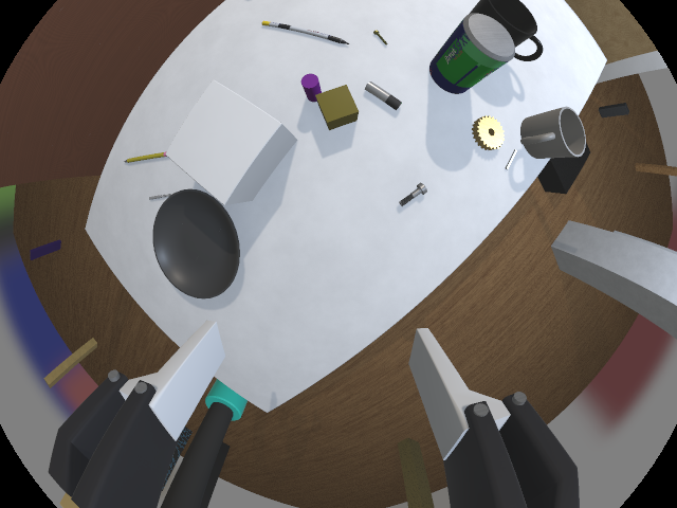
[request] The cylinder at <311, 86> or the can at <471, 53>, which one's closer? Tell me briefly.
[reply] The can is closer to the camera.
[request] How do the battery at <383, 95> and the bowl at <196, 243> compare, which is closer to the camera? Tell me briefly.
[reply] Going with the battery.
[request] Please determine whether point <455, 324> is closer to the camera than the cube at <337, 107>. Return a boolean.
[reply] False
[request] Need depth of the bolt at <414, 194> from the camera. Roughly is fine. Tell me briefly.
[reply] About 28 cm from the camera.
[request] Compute the norm of the vector from the bowl at <196, 243> to the box at <230, 145>. Roughly is fine. Tell me briefly.
[reply] They're about 18 cm apart.
[request] Between the box at <230, 145> and the gear at <482, 132>, what's closest to the camera? Tell me briefly.
[reply] That's the box.
[request] Camera distance of point <256, 118>? Roughly is fine. Tell me briefly.
[reply] It's roughly 20 cm from the lens.
[request] Point <257, 138> or point <359, 166>, which one's closer? Tell me briefly.
[reply] That's point <257, 138>.
